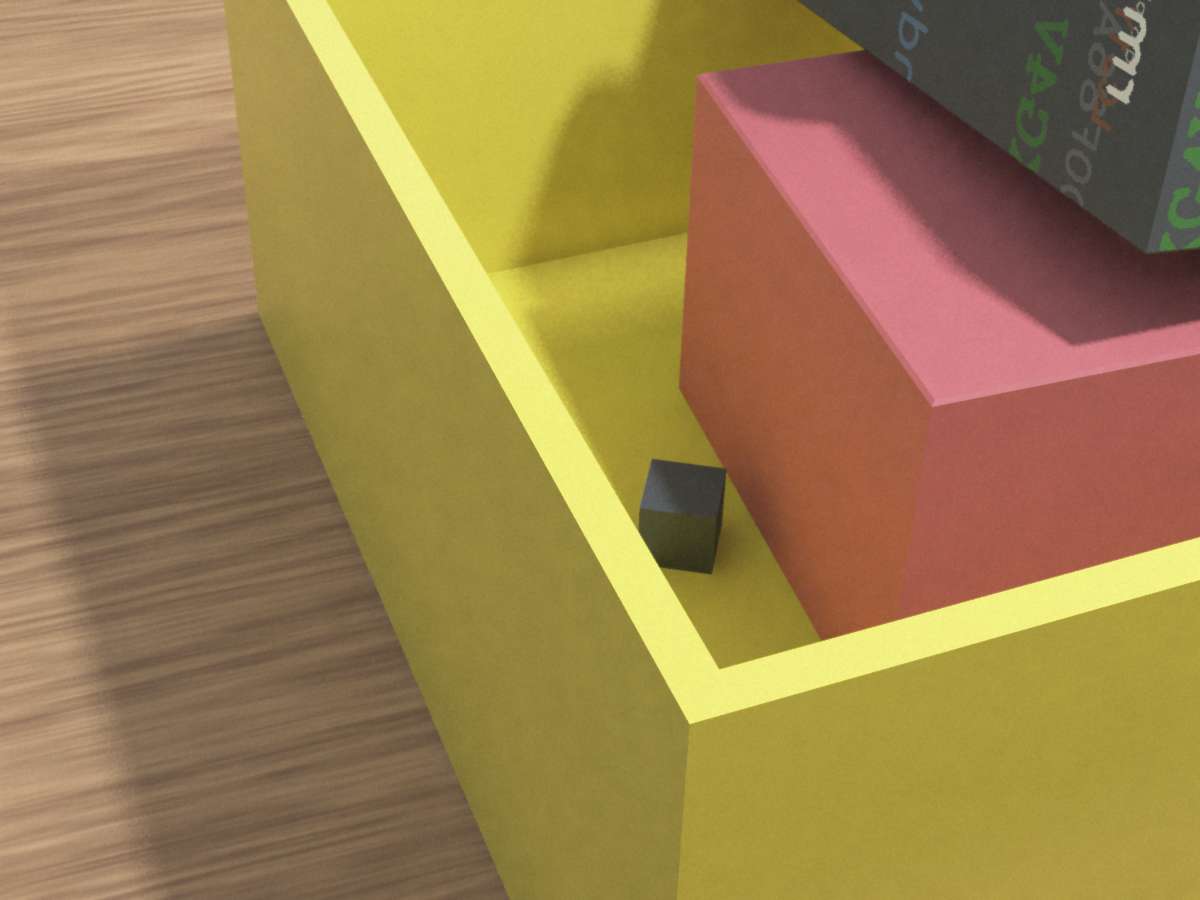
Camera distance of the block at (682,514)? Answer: Depth: 417 millimeters.
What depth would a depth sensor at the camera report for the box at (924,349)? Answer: About 347 millimeters.
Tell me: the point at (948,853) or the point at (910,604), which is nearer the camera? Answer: The point at (948,853) is the nearer one.
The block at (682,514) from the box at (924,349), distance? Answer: approx 86 millimeters
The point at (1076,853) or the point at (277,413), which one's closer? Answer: Looks like the point at (1076,853).
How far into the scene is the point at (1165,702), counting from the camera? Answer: Looks like 274 millimeters.
